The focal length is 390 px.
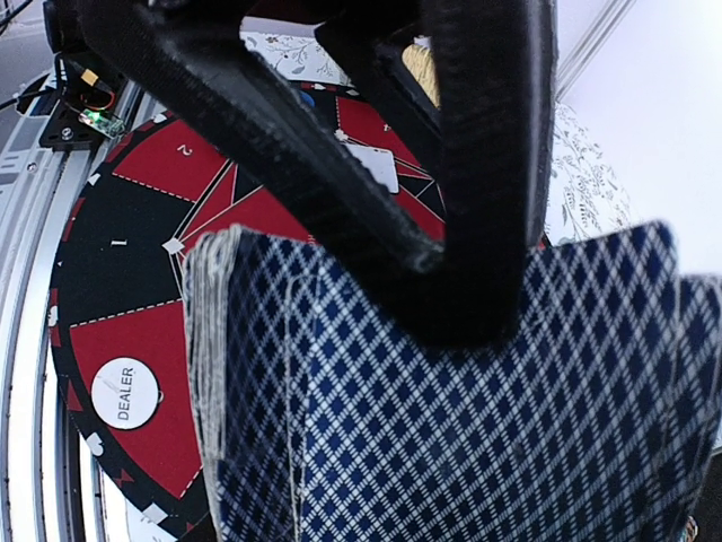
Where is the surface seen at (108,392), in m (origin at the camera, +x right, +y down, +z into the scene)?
(-0.164, 0.080, 0.202)

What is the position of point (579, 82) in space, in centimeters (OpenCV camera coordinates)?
(43.4, -37.2, 62.6)

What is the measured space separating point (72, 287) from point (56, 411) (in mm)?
90

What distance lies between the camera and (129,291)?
0.788 feet

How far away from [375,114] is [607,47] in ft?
1.719

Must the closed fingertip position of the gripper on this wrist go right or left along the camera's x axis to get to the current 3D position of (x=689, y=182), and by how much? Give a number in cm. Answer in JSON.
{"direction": "right", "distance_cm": 50.7}

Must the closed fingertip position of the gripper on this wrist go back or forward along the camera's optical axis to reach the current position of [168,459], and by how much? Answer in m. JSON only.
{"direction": "forward", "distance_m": 0.104}

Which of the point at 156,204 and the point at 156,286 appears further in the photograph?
the point at 156,204

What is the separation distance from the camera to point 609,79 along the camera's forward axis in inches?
21.90

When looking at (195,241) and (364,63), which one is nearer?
(364,63)

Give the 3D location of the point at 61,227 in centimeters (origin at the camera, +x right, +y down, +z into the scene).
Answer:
(-24.5, -3.3, 24.5)

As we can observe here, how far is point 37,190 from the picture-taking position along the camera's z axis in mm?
250

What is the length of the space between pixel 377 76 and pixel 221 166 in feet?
0.860

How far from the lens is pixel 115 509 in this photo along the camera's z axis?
0.172m

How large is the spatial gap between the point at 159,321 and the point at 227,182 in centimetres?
13.5

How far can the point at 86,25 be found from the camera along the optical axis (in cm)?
3.6

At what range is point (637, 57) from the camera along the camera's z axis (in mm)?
488

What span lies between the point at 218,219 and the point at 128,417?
166 millimetres

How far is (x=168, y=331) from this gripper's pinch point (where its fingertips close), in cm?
19.7

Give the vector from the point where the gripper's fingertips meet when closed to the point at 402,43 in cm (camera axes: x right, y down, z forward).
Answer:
(0.9, -11.4, 0.0)

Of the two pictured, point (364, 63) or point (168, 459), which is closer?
point (364, 63)

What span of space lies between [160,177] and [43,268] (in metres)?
0.126

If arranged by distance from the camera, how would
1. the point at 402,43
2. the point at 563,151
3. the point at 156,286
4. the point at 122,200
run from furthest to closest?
the point at 563,151
the point at 122,200
the point at 156,286
the point at 402,43

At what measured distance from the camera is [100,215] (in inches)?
10.22

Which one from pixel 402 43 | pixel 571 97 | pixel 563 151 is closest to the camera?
pixel 402 43

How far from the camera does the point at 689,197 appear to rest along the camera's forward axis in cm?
44.0

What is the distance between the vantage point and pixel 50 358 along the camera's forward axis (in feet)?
0.657
